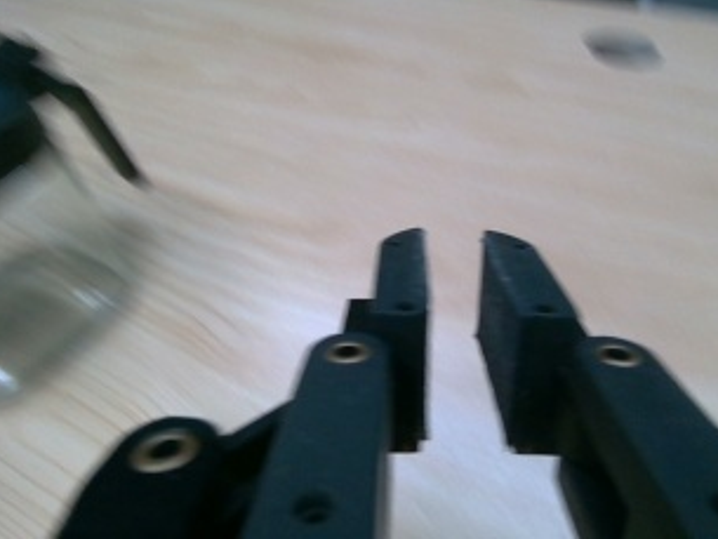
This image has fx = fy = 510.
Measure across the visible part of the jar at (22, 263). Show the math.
True span ≈ 12.2 cm
Endpoints: (22, 45), (22, 387)
Apparent span = 387 - 45 = 342 px
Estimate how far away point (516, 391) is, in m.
0.077
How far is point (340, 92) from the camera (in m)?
0.328
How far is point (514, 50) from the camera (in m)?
0.366
